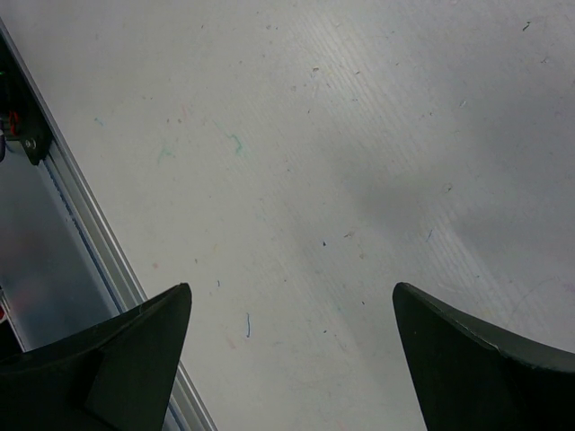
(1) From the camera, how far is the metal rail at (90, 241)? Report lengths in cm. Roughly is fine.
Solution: About 43 cm from the camera.
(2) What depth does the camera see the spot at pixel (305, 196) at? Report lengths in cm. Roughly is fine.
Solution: Depth: 23 cm.
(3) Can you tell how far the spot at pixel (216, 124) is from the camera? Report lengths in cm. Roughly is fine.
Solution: I'd say 26 cm.
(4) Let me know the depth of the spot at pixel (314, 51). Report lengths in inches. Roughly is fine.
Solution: Its depth is about 8 in.
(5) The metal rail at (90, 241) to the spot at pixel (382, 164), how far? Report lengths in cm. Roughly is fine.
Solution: Estimated: 39 cm.
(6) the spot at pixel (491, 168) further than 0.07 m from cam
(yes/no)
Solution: Yes
